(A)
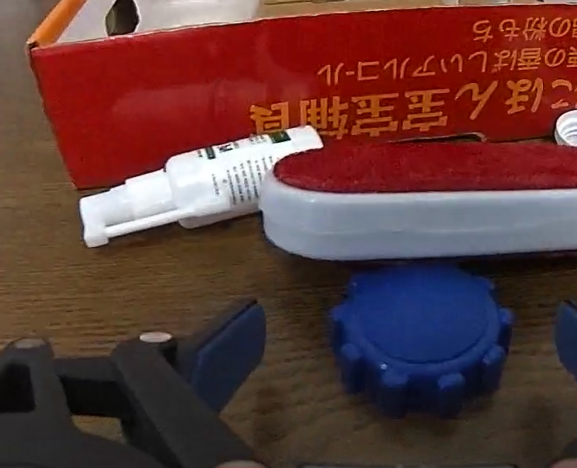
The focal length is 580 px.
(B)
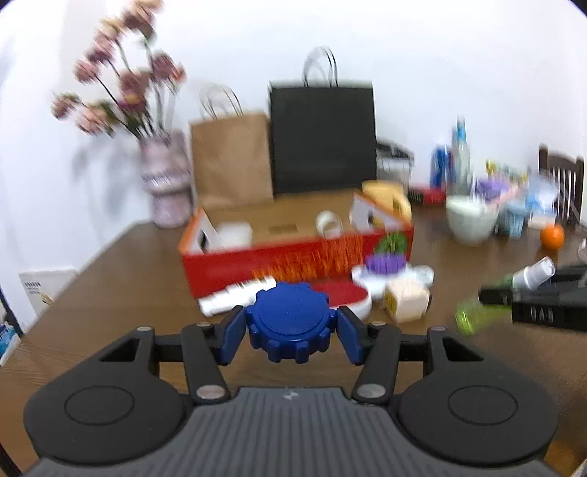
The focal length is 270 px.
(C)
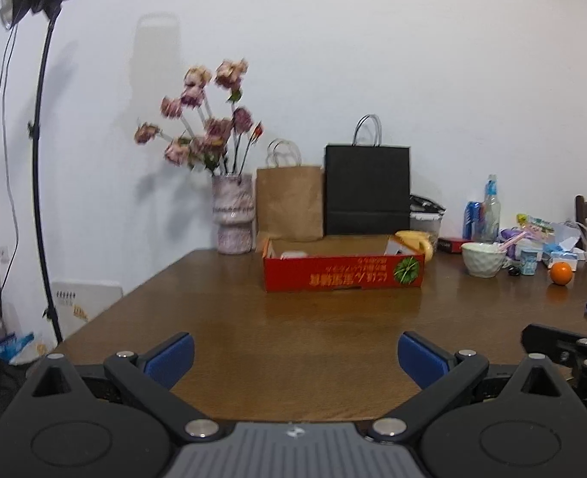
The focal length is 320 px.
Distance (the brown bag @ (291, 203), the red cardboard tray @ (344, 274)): 16.3 inches
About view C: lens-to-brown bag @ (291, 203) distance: 38.4 inches
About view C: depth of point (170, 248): 43.0 inches
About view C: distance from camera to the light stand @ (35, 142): 27.6 inches
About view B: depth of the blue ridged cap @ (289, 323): 5.5 inches
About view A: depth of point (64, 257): 8.9 inches
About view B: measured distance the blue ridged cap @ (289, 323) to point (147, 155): 24.1 inches
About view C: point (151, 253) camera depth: 43.3 inches
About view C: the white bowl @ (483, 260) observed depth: 26.0 inches
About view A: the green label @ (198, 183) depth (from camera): 8.3 inches
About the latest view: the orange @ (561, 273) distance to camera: 22.7 inches
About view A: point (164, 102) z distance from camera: 9.0 inches
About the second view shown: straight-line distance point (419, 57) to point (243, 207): 27.5 inches
